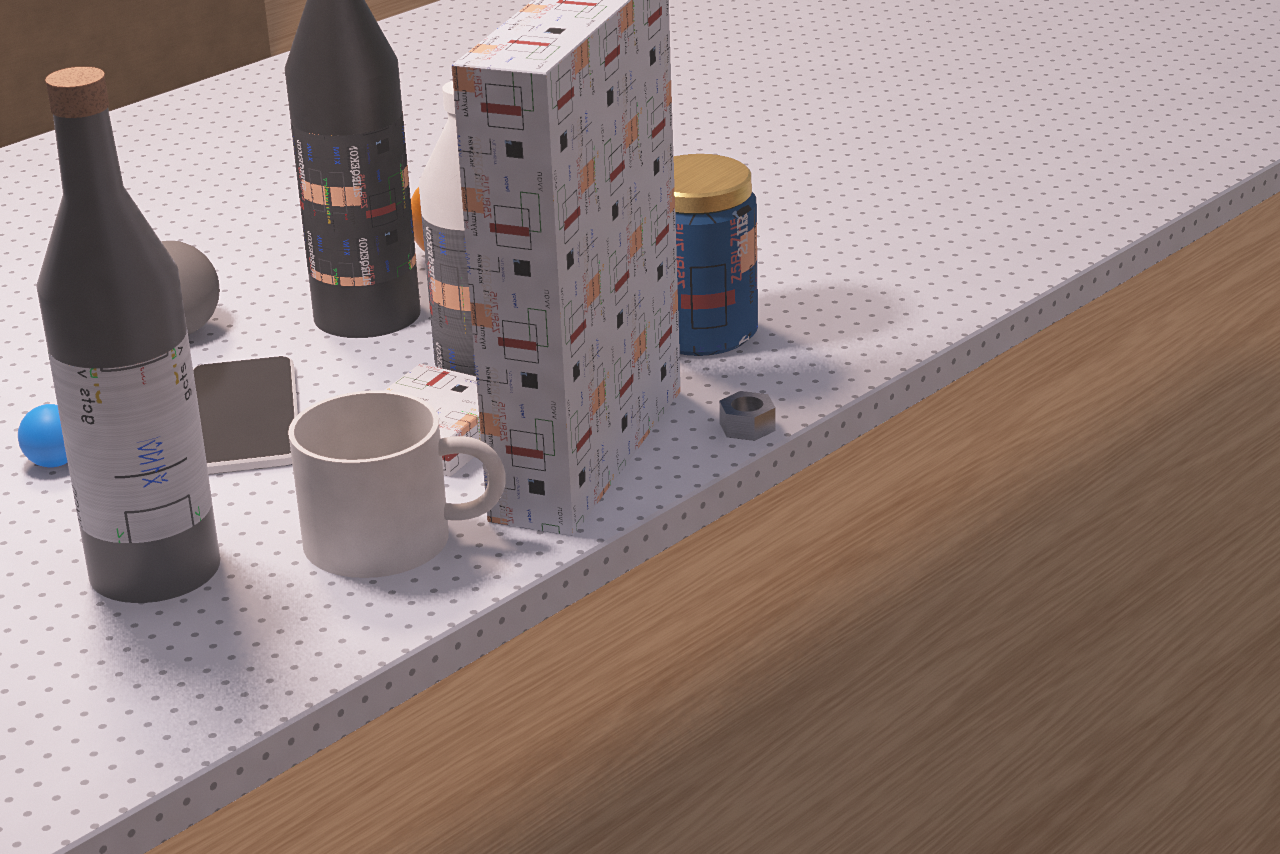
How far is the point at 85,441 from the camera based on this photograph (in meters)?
1.250

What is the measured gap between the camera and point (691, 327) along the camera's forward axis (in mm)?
1526

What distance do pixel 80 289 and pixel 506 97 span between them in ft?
0.812

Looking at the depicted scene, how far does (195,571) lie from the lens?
1302mm

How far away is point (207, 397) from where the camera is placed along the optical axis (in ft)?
4.911

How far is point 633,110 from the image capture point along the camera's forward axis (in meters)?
1.338

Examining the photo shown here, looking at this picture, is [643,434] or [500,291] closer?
[500,291]

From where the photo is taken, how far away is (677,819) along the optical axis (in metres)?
2.379

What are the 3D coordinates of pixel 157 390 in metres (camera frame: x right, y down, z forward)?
(-0.263, -0.020, 1.241)

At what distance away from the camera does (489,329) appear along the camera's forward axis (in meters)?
1.294

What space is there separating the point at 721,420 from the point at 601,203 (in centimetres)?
20.2

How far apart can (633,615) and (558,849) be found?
1.434ft

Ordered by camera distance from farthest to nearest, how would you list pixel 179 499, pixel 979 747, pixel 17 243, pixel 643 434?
pixel 979 747, pixel 17 243, pixel 643 434, pixel 179 499

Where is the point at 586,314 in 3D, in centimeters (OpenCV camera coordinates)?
(-3.1, -6.5, 131.2)

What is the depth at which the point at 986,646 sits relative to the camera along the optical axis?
2636 mm

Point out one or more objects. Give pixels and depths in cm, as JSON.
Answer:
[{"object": "phone", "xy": [246, 413], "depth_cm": 147.5}, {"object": "bottle", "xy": [122, 368], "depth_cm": 122.5}]

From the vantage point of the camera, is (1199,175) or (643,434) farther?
(1199,175)

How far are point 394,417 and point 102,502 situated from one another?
18.2 cm
